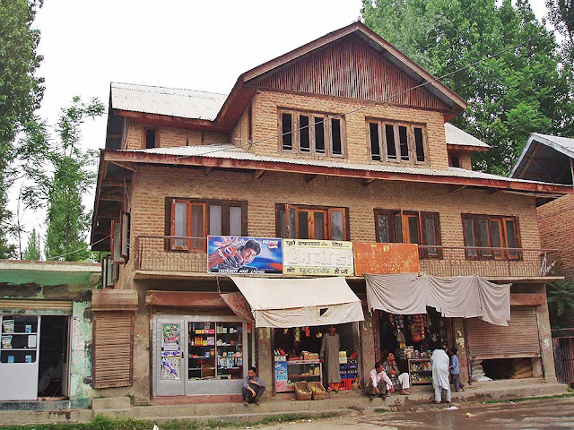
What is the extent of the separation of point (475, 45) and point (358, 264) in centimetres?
2730

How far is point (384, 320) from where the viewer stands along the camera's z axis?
19.9 m

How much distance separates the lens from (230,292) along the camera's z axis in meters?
16.8

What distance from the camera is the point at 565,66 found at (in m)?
42.1

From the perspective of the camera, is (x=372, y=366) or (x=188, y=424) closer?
(x=188, y=424)

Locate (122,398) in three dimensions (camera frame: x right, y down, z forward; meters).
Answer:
(-4.05, 4.51, 15.12)

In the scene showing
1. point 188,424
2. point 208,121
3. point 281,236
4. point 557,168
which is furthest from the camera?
point 557,168

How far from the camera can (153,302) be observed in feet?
51.9

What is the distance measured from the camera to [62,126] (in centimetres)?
3853

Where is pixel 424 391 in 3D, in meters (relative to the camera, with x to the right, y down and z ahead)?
(4.09, 5.27, 18.28)

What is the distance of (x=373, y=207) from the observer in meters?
19.3

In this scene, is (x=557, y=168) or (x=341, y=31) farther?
(x=557, y=168)

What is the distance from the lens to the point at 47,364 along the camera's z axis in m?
19.6

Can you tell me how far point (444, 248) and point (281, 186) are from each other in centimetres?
571

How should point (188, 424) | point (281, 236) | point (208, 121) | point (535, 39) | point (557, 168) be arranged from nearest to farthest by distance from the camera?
1. point (188, 424)
2. point (281, 236)
3. point (208, 121)
4. point (557, 168)
5. point (535, 39)

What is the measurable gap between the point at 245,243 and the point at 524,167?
639 inches

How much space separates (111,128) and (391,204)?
456 inches

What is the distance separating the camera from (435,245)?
1995 cm

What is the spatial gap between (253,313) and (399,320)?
6242mm

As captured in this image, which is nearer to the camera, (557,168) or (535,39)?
(557,168)

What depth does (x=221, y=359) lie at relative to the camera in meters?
16.6

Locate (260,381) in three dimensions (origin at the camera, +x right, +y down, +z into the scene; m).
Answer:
(-0.69, 4.37, 16.14)

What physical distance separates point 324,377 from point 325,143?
7.25 metres
